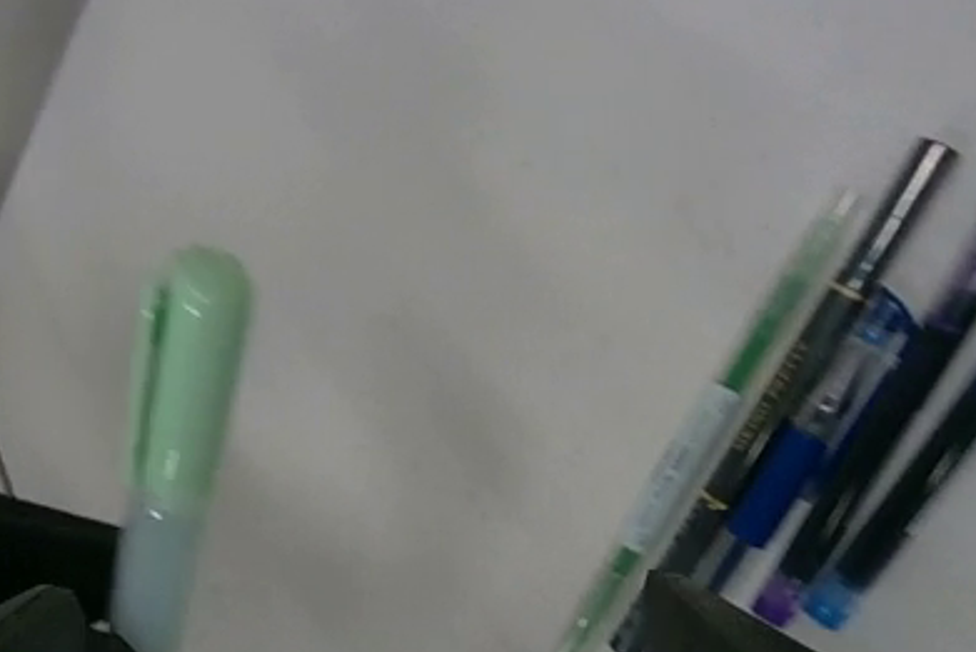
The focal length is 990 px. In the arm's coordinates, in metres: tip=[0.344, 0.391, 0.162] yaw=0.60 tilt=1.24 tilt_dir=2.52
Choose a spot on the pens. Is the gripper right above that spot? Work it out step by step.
Pens: pixel (839, 433)
Where the gripper would land: (754, 634)
Gap right in the picture ≈ 0.029 m
Gap up in the picture ≈ 0.042 m
Picture right, in the arm's axes = (cos(yaw), sin(yaw)) = (cos(0.60), sin(0.60)) = (0.825, 0.565)
Picture up, in the arm's axes = (-sin(yaw), cos(yaw)) = (-0.565, 0.825)
Move = gap right · picture right + gap up · picture up = 0.029 · (0.825, 0.565) + 0.042 · (-0.565, 0.825) = (0.000, 0.051) m
Goal = tip + move = (0.344, 0.391) + (0.000, 0.051) = (0.344, 0.442) m
Length of the move = √(0.000² + 0.051²) = 0.051 m
Lined up (within 0.02 m)? 0.051 ≥ 0.02, so no
